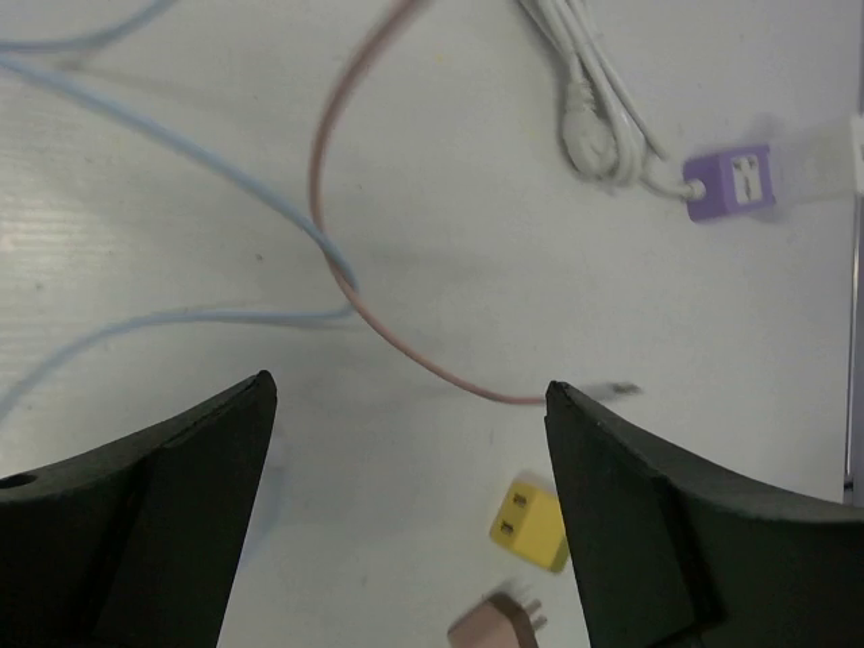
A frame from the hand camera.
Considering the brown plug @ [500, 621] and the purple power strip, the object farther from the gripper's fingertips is the purple power strip.
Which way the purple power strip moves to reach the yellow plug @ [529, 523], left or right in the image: left.
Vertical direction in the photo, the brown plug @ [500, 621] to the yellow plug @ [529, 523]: up.
